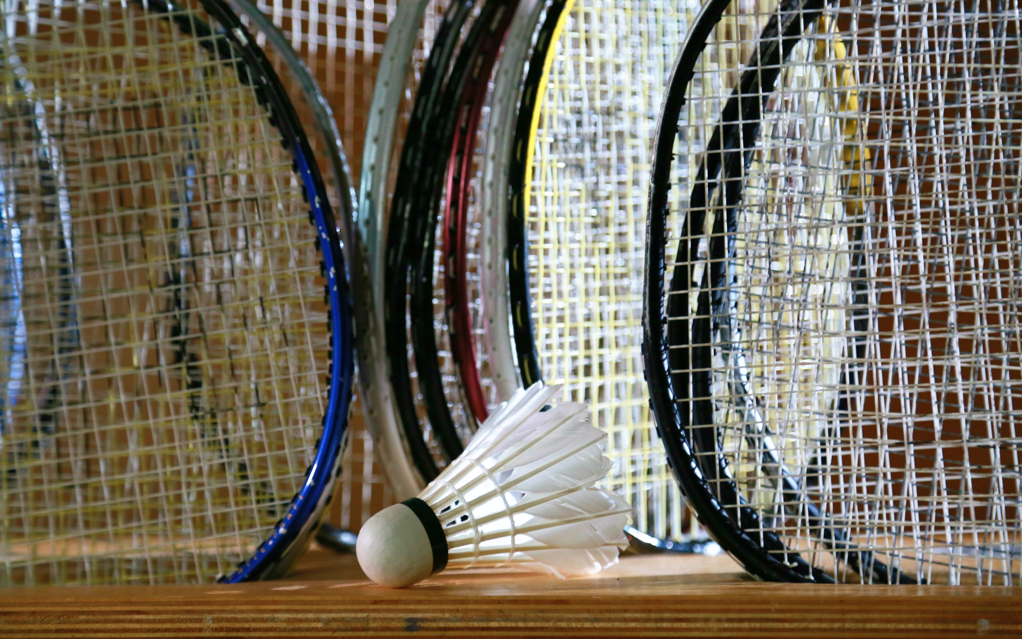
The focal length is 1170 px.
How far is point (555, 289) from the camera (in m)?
0.466
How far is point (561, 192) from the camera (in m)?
0.473
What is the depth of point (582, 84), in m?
0.480
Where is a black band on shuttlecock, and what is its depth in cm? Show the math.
Location: (430, 531)
Endpoints: (416, 497), (446, 567)
Apparent span = √((446 − 416)² + (567 − 497)²) = 76 px
Real span ≈ 2.4 cm
Depth = focal length × real span / apparent span = 1170 × 2.4 / 76 = 36.9 cm
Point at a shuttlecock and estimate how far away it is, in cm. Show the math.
Location: (507, 502)
Endpoints: (360, 559), (609, 461)
Apparent span = √((609 − 360)² + (559 − 461)²) = 268 px
Real span ≈ 8.8 cm
Depth = focal length × real span / apparent span = 1170 × 8.8 / 268 = 38.4 cm
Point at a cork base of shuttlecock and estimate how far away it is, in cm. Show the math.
Location: (395, 548)
Endpoints: (382, 510), (407, 585)
Apparent span = √((407 − 382)² + (585 − 510)²) = 79 px
Real span ≈ 2.4 cm
Depth = focal length × real span / apparent span = 1170 × 2.4 / 79 = 35.5 cm
